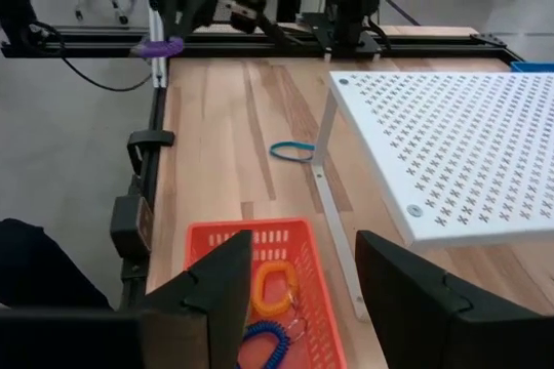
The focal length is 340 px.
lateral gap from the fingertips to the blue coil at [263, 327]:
left: 0.02 m
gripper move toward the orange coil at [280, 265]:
left: 0.00 m, down: 0.13 m, forward: 0.18 m
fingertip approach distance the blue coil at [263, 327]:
0.13 m
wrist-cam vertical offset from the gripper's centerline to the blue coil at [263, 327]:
down: 0.16 m
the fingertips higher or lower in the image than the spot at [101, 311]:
higher
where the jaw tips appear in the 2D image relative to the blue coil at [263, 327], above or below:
above
